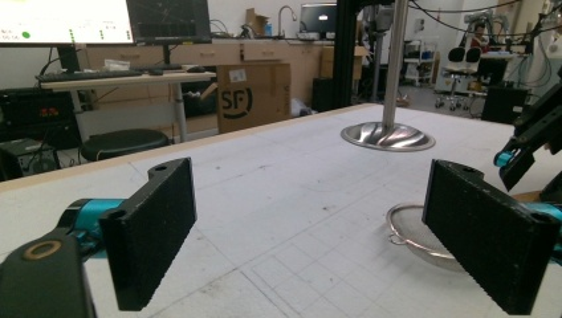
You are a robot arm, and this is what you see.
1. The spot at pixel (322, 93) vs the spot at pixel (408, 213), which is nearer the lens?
The spot at pixel (408, 213)
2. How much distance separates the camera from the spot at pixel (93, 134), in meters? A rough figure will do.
1.6m
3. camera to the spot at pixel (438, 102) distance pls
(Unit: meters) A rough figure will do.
3.6m
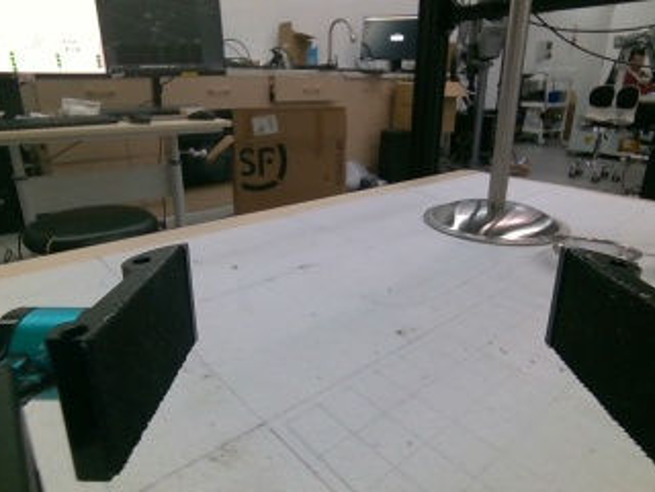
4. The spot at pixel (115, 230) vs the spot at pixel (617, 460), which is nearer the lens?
The spot at pixel (617, 460)
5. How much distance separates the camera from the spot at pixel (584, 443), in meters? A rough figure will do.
0.2m
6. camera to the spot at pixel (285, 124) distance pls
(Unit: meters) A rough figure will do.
1.9m
